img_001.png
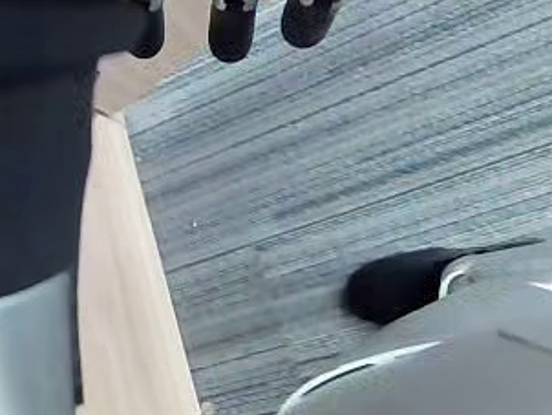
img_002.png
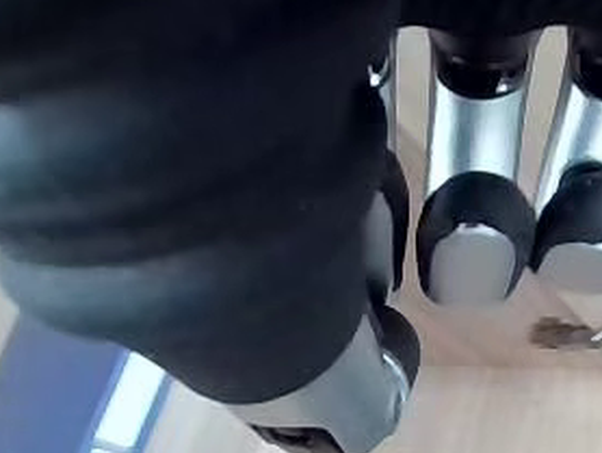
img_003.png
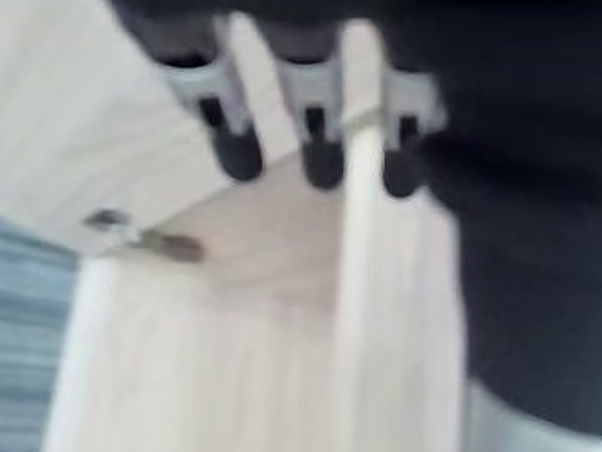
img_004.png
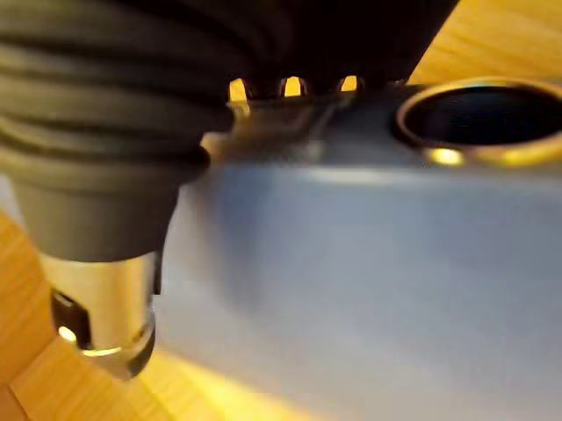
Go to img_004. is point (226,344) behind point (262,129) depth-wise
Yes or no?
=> Yes.
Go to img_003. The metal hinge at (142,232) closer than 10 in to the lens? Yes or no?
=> No.
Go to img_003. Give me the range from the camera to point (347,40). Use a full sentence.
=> Seen from the camera, point (347,40) lies at a depth of 10.1 in.
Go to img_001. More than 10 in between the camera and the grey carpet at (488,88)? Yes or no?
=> Yes.
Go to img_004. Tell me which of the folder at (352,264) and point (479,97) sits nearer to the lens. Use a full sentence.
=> Looking at the folder at (352,264) and point (479,97), what sits nearer the lens is point (479,97).
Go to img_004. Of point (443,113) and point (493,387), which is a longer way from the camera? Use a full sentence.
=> Of the pair point (443,113) and point (493,387), the one farther out is point (493,387).
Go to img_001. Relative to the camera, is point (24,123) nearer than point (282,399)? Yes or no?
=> Yes.
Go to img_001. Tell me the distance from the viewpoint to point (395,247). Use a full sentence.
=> Along the camera's viewing axis, point (395,247) is 24.4 in out.
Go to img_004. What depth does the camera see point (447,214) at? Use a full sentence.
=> The z-distance from the camera to point (447,214) is 2.5 in.
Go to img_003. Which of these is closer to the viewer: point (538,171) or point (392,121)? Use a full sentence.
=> Comparing how far point (538,171) and point (392,121) are from the camera, the nearer is point (538,171).
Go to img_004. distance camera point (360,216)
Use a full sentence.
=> The distance between the lens and point (360,216) is 2.9 in.
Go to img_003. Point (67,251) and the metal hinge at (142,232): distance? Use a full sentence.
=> A straight line from point (67,251) to the metal hinge at (142,232) would be 7.1 in long.
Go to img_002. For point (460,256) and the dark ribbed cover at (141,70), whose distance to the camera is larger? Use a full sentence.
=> Of point (460,256) and the dark ribbed cover at (141,70), the one with the larger depth is point (460,256).
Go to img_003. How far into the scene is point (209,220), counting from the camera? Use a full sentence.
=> The photo places point (209,220) at a depth of 18.6 in.
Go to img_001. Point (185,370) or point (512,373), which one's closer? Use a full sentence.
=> Between point (512,373) and point (185,370), the one closer to the camera is point (512,373).
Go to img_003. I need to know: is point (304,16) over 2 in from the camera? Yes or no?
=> Yes.
